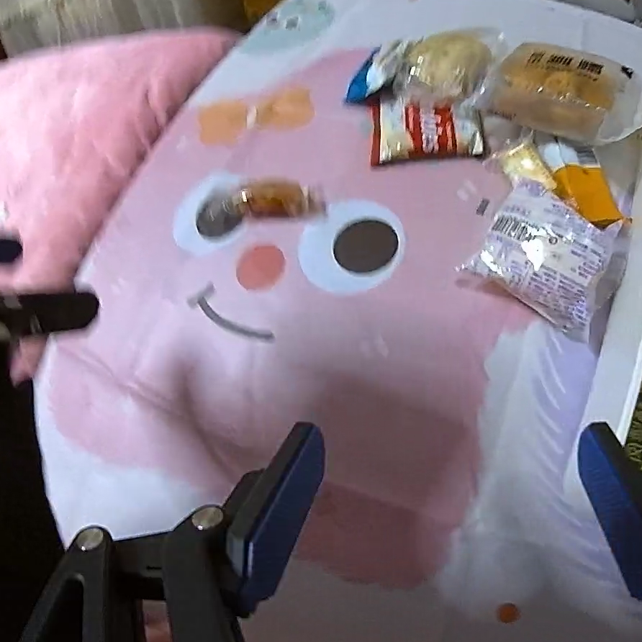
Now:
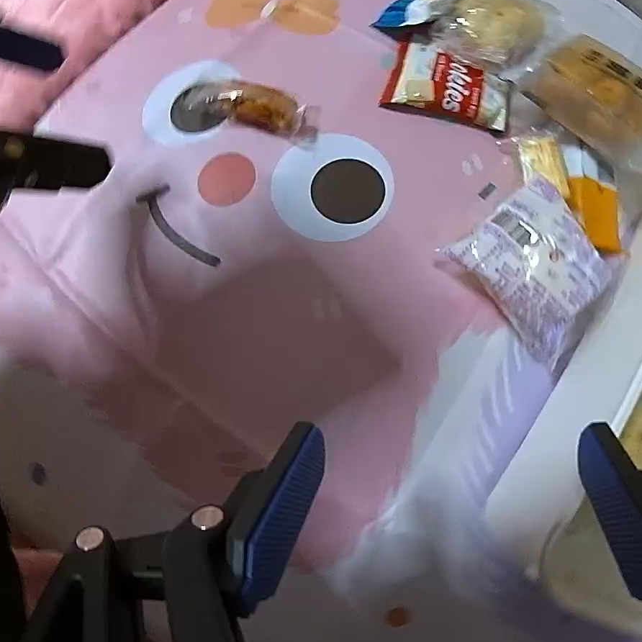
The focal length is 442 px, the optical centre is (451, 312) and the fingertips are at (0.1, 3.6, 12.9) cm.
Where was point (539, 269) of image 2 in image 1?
[545, 256]
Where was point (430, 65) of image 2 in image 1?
[402, 118]
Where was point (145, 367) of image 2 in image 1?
[229, 439]
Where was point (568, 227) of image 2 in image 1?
[559, 212]
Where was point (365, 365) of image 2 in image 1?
[421, 387]
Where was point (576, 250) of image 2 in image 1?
[572, 228]
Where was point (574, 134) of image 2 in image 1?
[546, 133]
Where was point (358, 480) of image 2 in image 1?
[441, 491]
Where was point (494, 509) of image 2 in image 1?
[572, 488]
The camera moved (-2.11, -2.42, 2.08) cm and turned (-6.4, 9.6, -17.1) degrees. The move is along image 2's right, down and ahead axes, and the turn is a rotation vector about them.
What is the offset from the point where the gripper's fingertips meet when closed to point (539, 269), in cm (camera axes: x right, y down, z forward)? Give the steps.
Same point in image 1: (545, 256)
Lens distortion: small
With the camera's turn undone = (545, 256) rotated by (6.4, -9.6, 17.1) degrees = (491, 227)
Shift in x = 491 - 539 = -48 px
Pixels from centre = 491 - 451 = 40 px
Depth = (focal length * move right - pixels from centre * move ahead) / shift = (442 * (-2.11) - 40 * 2.08) / (-48) = (-932.62 - 83.2) / (-48) = -1015.82 / (-48) = 21.2 cm
Right of the camera = (x - centre x) * depth / focal length = (539 - 451) * 21.2 / 442 = 4.2 cm
Down from the camera = (y - centre y) * depth / focal length = (269 - 312) * 21.2 / 442 = -2.1 cm
From the fingertips = (right, down, depth) - fingertips = (4.2, -2.1, 21.2) - (0.1, 3.6, 12.9) = (4.1, -5.7, 8.3) cm
Is that point where the fingertips would close? no
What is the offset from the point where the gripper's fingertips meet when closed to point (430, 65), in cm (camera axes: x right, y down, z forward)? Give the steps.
Same point in image 1: (402, 118)
Lens distortion: too large to triangulate
Estimated depth ~ 25.2 cm
Right of the camera ~ -1.3 cm
Down from the camera ~ -15.9 cm
From the fingertips = (right, down, depth) - fingertips = (-1.3, -15.9, 25.2) - (0.1, 3.6, 12.9) = (-1.4, -19.5, 12.3) cm
Is that point where the fingertips would close? no
